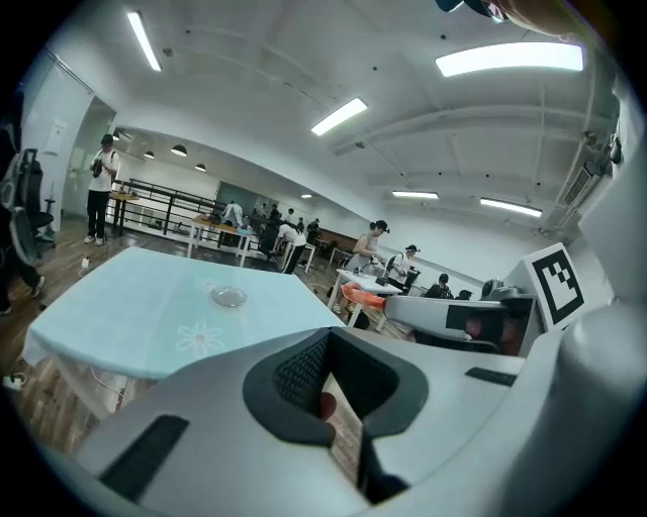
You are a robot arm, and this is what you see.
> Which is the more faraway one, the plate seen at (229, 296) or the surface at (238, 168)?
The surface at (238, 168), by depth.
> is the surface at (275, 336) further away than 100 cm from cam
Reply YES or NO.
NO.
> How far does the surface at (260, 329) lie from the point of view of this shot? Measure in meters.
The camera is 0.519 m from the surface at (260, 329).
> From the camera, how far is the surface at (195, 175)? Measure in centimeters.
437.2 cm from the camera.
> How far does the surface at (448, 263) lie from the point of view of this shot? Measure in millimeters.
Around 3605 mm.
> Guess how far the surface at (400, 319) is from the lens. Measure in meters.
About 0.129 m from the camera.
